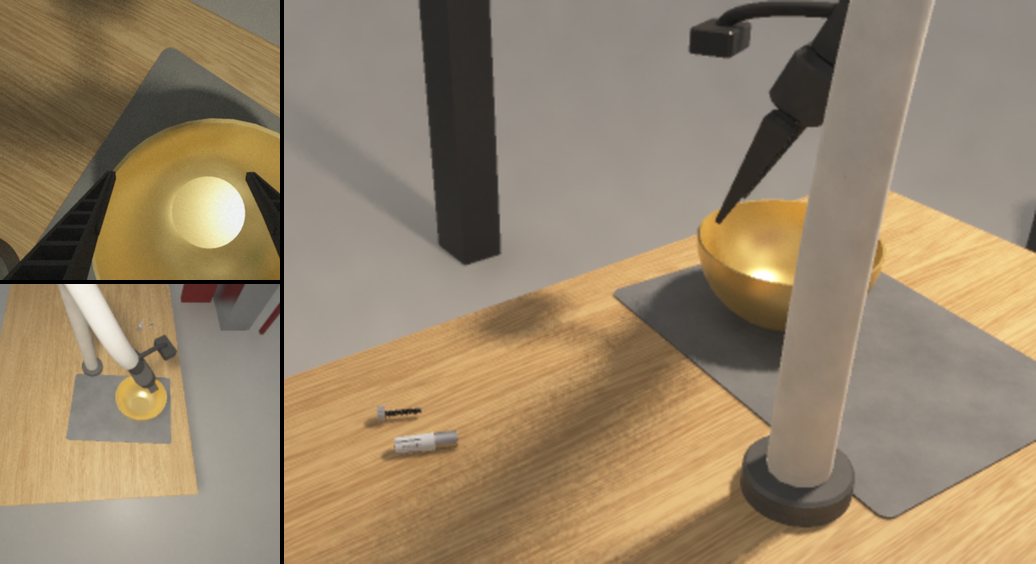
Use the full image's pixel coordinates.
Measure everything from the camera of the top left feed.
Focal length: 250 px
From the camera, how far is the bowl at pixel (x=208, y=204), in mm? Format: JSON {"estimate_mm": 256}
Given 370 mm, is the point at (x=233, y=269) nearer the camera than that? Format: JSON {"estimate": true}
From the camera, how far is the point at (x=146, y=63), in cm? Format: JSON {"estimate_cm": 27.2}
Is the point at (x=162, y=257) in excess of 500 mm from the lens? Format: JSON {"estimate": false}
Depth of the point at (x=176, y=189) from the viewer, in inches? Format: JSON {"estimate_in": 10.3}
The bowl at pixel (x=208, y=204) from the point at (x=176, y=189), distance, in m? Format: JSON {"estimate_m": 0.037}
